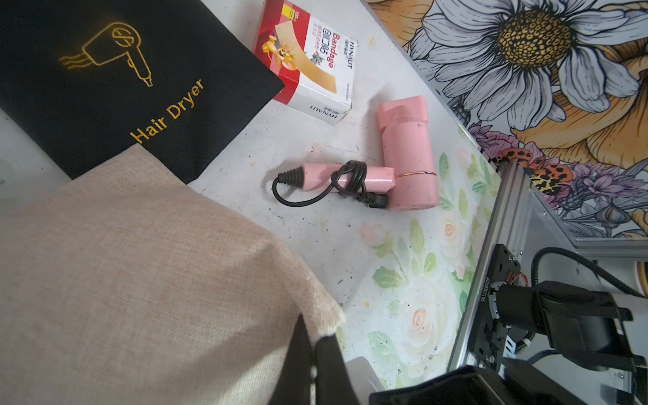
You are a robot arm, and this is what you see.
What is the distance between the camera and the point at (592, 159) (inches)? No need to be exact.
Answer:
Roughly 19 inches from the viewpoint.
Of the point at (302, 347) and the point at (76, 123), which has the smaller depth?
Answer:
The point at (302, 347) is closest.
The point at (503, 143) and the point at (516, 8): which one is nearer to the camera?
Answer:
The point at (516, 8) is closer.
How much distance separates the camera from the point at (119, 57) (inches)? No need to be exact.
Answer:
Somewhere near 9 inches.
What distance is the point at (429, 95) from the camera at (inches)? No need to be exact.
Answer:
Its depth is about 18 inches.
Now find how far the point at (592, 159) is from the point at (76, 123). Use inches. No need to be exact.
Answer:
About 32 inches, straight-line.
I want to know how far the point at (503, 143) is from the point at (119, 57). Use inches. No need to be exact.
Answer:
Somewhere around 28 inches.
